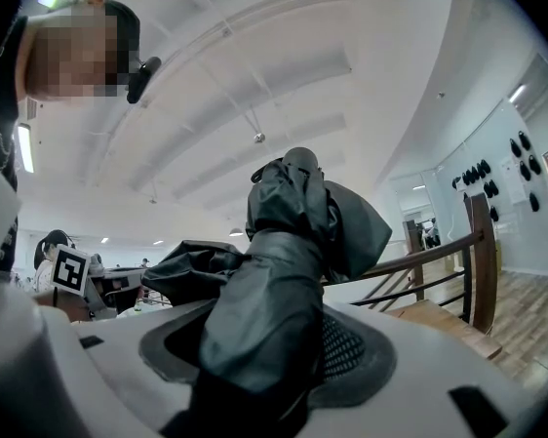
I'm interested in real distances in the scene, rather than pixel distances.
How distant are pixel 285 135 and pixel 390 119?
2184mm

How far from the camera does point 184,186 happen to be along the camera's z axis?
3.945 metres

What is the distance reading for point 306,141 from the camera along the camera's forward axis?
3.238 m

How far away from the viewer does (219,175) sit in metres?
3.673

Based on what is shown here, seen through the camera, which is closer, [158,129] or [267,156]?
[158,129]

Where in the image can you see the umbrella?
[287,254]

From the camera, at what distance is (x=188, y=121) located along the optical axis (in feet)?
6.614

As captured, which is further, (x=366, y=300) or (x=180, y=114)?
(x=180, y=114)

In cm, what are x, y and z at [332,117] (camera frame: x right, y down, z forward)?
(122.9, -212.7, 265.8)

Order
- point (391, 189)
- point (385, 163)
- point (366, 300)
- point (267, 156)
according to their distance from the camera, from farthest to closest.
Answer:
1. point (267, 156)
2. point (391, 189)
3. point (385, 163)
4. point (366, 300)

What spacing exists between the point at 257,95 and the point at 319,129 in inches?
63.49

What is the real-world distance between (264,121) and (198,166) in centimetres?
195.4

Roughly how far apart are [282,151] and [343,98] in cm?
179.0

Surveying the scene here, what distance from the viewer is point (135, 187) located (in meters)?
2.962

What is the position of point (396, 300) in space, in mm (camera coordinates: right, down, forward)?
(1778, 1166, 1617)

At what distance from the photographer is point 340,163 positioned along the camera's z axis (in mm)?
4062

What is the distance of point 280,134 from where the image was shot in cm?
295.3

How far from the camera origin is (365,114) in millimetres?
1792
